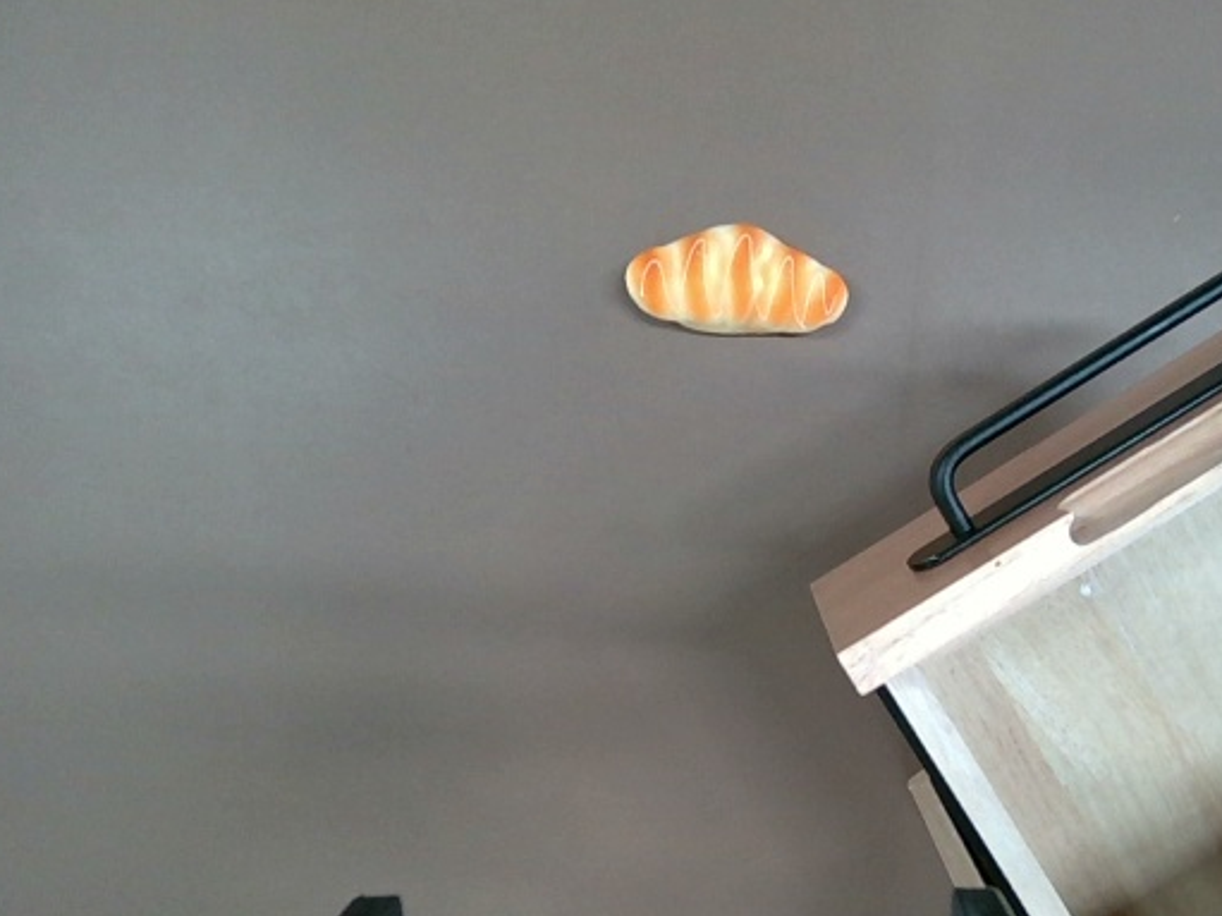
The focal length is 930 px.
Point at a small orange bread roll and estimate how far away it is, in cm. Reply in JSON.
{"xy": [725, 278], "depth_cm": 57.1}
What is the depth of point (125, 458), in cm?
59.8
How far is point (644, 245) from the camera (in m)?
0.580
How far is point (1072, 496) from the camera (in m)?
0.312
